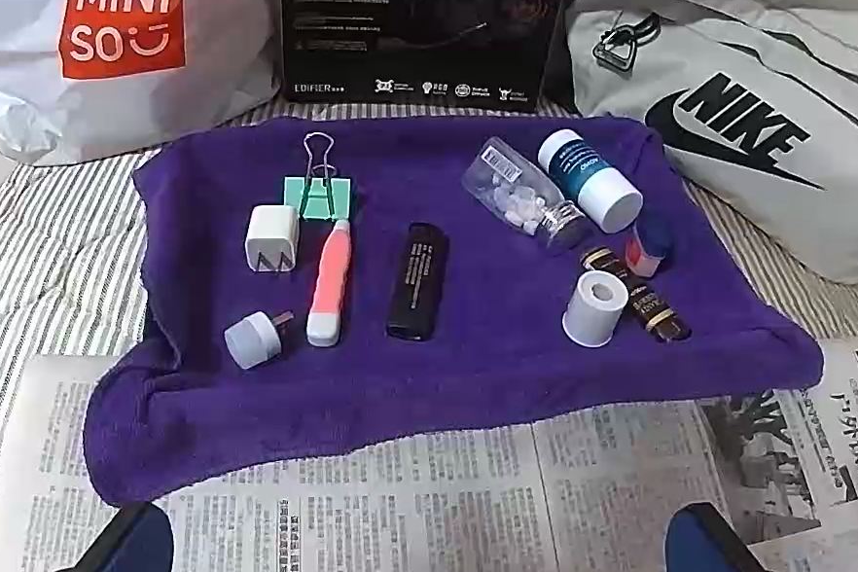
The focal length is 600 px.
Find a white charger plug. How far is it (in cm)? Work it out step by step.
Pixel: (270, 235)
Edge pixels: (270, 271), (273, 204)
Span in the image = sqrt((273 - 270)^2 + (271 - 204)^2) = 67 px
Physical span: about 3.8 cm
Distance from the camera = focal length * physical span / span in the image = 600 * 3.8 / 67 = 34.0 cm
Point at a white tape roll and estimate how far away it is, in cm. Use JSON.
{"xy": [592, 304], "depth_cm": 29.5}
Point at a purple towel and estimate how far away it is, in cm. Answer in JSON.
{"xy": [431, 383], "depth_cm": 25.6}
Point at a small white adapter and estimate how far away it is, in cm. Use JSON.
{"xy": [253, 336], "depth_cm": 27.6}
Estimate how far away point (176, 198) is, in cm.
32.2
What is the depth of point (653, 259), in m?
0.333
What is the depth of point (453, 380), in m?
0.257
